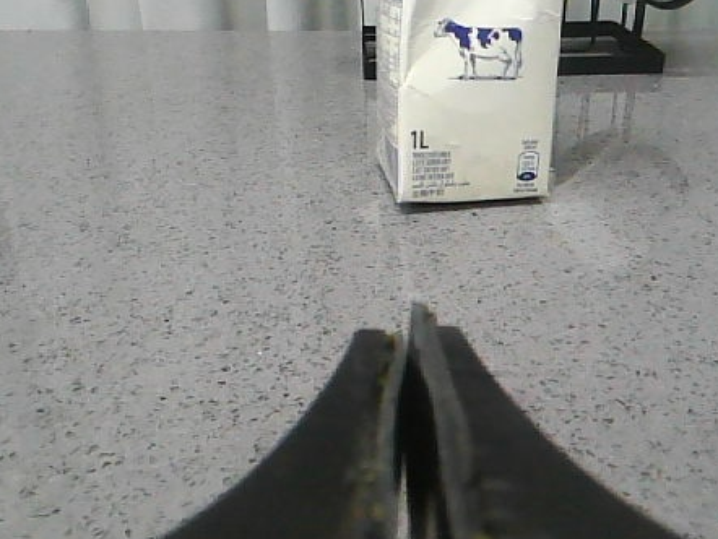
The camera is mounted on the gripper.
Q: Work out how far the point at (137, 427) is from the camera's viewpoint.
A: 243 millimeters
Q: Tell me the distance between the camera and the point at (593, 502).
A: 73 millimeters
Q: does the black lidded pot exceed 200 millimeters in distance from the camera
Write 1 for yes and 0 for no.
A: Not in this picture
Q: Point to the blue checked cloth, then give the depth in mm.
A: Not in frame
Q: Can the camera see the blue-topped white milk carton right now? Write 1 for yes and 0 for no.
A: 1
